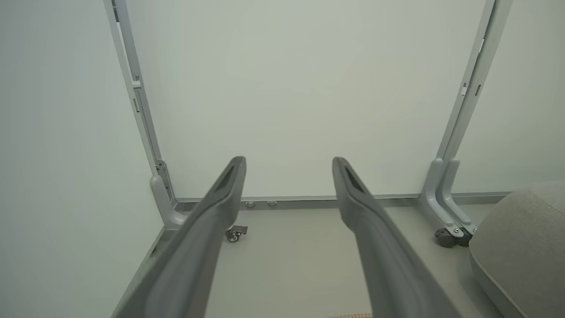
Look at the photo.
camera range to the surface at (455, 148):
74.4 cm.
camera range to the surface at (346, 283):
59.1 cm.
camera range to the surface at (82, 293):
36.2 cm.
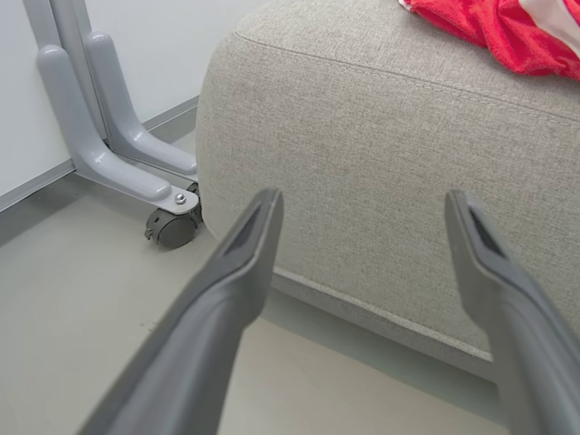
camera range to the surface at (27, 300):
52.8 cm.
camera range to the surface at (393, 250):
31.9 cm.
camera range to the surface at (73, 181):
68.8 cm.
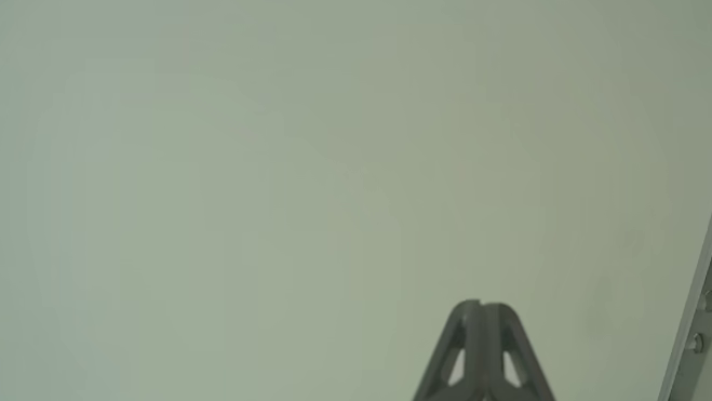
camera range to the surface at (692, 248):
71.8 cm.
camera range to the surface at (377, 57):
68.4 cm.
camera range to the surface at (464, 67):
67.1 cm.
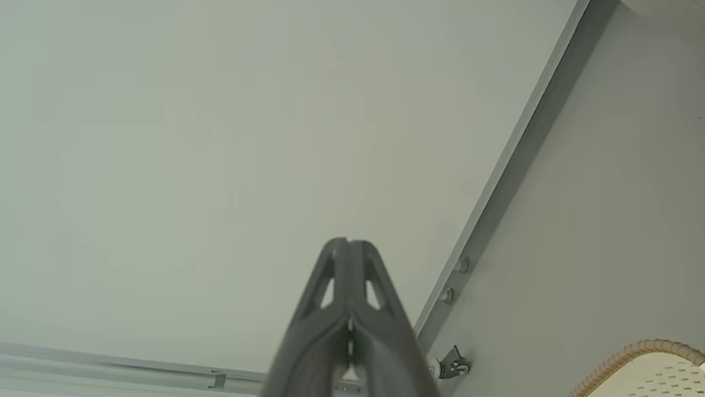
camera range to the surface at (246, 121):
70.5 cm.
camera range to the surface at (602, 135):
67.2 cm.
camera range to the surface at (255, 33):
64.3 cm.
